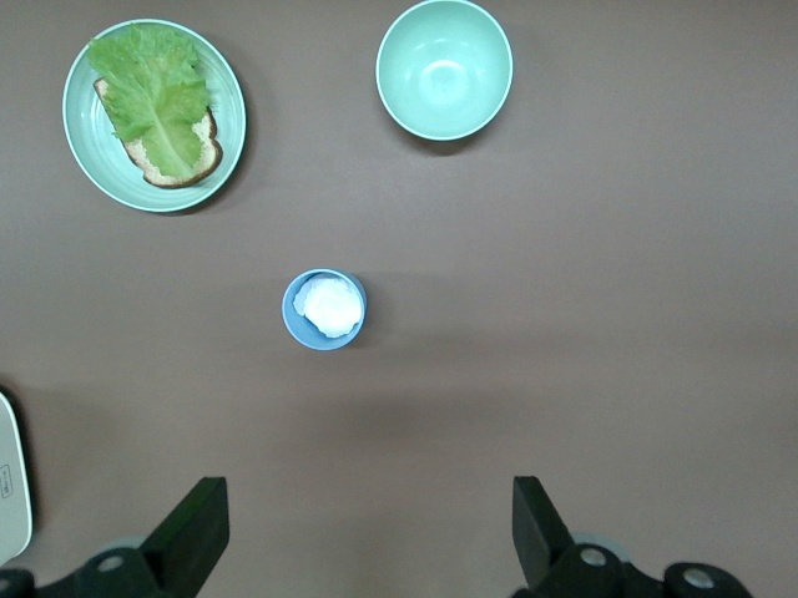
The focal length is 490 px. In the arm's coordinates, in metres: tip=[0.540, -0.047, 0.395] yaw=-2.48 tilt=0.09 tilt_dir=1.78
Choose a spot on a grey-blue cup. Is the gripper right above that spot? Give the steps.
Grey-blue cup: at (301, 327)
Spot straight below the gripper: (407, 299)
Gap right in the image ≈ -0.111 m
Gap up in the image ≈ -0.019 m
Image right, in the arm's axes = (cos(yaw), sin(yaw)) = (cos(-2.48), sin(-2.48)) = (-0.789, -0.614)
Image up, in the arm's axes = (-sin(yaw), cos(yaw)) = (0.614, -0.789)
Move = gap right × image right + gap up × image up = -0.111 × (-0.789, -0.614) + (-0.019) × (0.614, -0.789) = (0.076, 0.083) m
Goal = tip + move = (0.540, -0.047) + (0.076, 0.083) = (0.616, 0.036) m
Distance to move = √(0.076² + 0.083²) = 0.113 m
Lined up (within 0.02 m)? 0.113 ≥ 0.02, so no
